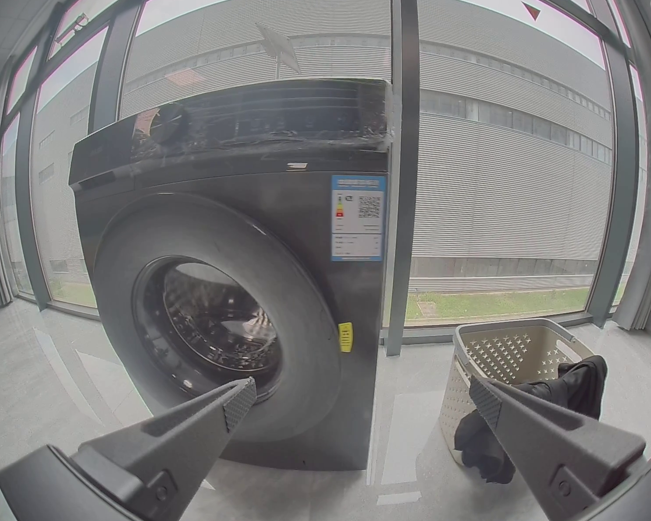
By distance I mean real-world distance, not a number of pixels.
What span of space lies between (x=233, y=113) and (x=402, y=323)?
88.8 cm

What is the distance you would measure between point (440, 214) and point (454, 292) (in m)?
0.396

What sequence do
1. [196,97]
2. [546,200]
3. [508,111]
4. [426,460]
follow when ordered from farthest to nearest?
1. [546,200]
2. [508,111]
3. [426,460]
4. [196,97]

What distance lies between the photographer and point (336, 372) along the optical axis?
311 mm

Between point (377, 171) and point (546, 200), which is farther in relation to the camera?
point (546, 200)

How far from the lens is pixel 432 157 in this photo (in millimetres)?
824

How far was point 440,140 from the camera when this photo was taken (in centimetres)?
79.8

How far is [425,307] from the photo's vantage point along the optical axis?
3.366 ft

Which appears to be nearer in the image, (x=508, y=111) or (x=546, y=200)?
(x=508, y=111)

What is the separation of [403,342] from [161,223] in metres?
1.028

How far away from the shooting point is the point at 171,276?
370mm

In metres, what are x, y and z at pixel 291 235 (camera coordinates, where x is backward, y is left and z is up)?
(-0.291, 0.044, 0.032)

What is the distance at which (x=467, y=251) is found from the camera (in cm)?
92.5

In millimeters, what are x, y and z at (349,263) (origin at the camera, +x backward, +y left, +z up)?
(-296, -31, -4)

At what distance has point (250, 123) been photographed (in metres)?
0.250

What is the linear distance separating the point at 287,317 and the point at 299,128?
0.773 ft

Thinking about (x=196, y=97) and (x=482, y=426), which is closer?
(x=196, y=97)

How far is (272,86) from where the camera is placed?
9.57 inches

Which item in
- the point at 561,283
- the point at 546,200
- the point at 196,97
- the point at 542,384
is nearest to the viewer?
the point at 196,97

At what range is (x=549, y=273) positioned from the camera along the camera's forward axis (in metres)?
0.902

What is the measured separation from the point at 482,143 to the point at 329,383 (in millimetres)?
1066

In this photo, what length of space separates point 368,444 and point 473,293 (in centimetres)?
89.6

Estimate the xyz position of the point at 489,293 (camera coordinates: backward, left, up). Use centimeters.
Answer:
(-97.3, -83.1, -16.7)
